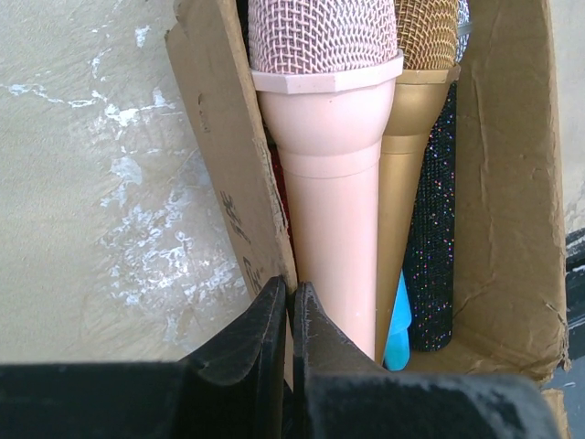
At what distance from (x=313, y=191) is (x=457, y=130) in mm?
145

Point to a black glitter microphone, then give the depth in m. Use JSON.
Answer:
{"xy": [434, 256], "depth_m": 0.258}

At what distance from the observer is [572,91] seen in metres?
0.331

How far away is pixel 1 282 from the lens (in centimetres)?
25.7

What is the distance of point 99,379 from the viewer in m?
0.033

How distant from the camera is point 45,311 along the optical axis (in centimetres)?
26.9

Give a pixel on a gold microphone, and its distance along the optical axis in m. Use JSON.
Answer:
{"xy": [405, 165], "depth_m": 0.164}

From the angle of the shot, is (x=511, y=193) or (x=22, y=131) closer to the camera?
(x=511, y=193)

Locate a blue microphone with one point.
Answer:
(396, 329)

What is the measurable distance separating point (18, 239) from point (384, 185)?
229 mm

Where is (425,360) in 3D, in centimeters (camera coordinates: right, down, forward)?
(9.6, 10.2, 27.7)

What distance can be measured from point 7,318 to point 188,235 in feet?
0.413

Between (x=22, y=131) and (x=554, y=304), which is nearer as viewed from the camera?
(x=554, y=304)

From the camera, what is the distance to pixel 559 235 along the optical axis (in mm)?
200

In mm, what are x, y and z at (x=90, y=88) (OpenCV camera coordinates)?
(-120, -78, 241)

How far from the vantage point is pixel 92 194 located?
0.843 feet

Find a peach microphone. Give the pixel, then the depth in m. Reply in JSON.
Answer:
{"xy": [327, 183], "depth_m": 0.129}

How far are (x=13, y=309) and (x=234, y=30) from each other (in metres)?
0.251

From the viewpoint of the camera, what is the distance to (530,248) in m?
0.216

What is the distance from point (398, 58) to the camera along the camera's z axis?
11.7 cm

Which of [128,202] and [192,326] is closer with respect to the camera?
[128,202]
